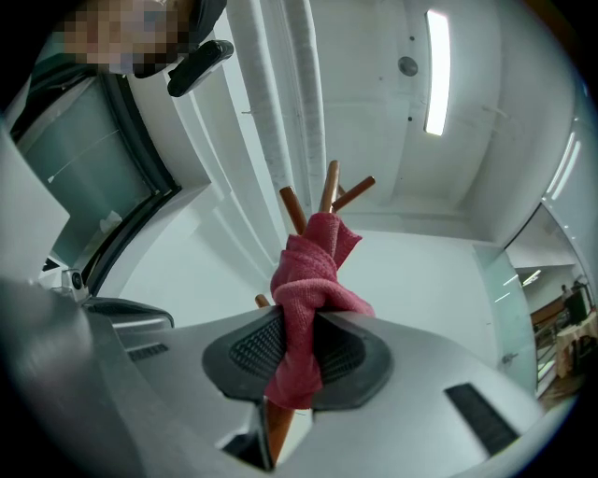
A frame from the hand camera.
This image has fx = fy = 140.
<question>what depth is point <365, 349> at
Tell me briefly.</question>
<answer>The range from the camera to point <365, 349> is 49 millimetres.</answer>
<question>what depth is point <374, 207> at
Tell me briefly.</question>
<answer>The range from the camera to point <374, 207> is 1983 millimetres.</answer>
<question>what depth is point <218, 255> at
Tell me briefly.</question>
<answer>The range from the camera to point <218, 255> is 703 millimetres.</answer>
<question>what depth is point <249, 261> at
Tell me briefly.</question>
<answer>The range from the camera to point <249, 261> is 1002 millimetres.</answer>
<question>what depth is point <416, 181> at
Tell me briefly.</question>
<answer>The range from the camera to point <416, 181> is 1718 millimetres.</answer>
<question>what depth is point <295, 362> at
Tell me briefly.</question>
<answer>The range from the camera to point <295, 362> is 85 millimetres.</answer>
